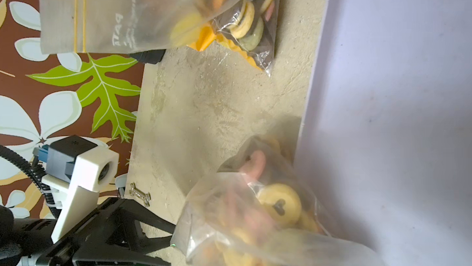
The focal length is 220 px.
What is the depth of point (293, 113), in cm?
19.8
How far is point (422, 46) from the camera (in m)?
0.126
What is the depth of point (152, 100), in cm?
50.7
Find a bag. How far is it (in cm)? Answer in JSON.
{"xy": [118, 5], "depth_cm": 16.6}
